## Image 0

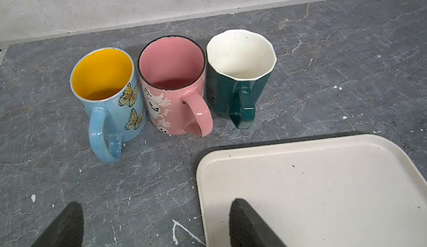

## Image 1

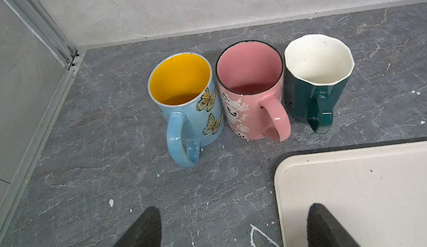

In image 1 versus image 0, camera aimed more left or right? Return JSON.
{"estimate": "left"}
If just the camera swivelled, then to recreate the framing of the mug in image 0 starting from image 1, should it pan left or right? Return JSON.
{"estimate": "right"}
